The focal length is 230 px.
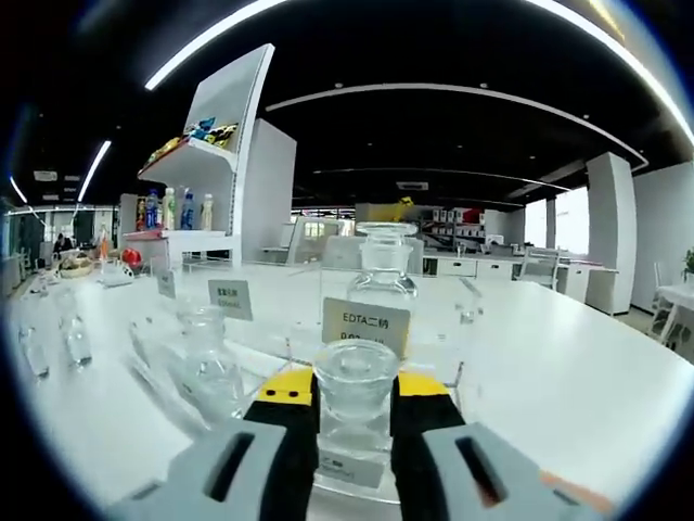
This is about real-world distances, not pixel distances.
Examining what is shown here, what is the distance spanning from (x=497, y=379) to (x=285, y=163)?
146.80 inches

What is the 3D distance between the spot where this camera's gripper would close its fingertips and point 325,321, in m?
0.036

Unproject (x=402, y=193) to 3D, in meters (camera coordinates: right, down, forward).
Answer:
(1.182, -1.751, 5.637)

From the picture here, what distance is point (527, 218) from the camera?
16.446 ft

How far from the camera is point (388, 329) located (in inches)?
4.80

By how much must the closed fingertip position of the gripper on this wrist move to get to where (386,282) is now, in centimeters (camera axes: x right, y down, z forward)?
(0.6, -4.3, 0.8)

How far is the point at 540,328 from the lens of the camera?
0.319 meters

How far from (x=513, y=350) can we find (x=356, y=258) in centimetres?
82.7

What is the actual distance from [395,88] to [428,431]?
10.037ft

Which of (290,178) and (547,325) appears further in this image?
(290,178)

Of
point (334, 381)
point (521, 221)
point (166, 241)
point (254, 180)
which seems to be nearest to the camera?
point (334, 381)

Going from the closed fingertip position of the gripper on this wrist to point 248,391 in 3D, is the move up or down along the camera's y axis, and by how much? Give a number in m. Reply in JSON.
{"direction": "down", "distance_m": 0.028}

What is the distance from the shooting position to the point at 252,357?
13.1 centimetres

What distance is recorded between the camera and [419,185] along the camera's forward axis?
17.111ft

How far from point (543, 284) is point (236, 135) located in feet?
9.315

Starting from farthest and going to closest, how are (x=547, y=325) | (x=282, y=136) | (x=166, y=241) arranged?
(x=282, y=136), (x=166, y=241), (x=547, y=325)

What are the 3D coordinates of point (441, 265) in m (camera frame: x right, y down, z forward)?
(0.825, 0.034, 2.120)

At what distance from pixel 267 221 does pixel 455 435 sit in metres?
3.227

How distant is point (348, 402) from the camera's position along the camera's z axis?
0.293 ft

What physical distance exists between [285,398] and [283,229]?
294.6cm

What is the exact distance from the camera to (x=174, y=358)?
130 mm

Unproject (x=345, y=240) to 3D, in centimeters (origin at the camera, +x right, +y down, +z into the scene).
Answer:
(-5.3, -9.9, 105.3)

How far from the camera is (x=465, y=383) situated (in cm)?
20.1

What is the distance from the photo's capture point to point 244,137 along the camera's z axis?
90.4cm

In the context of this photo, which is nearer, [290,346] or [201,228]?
[290,346]

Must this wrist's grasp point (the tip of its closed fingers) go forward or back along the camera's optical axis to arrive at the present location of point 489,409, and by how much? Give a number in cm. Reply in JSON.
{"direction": "forward", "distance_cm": 2.5}

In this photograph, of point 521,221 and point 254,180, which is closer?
point 254,180
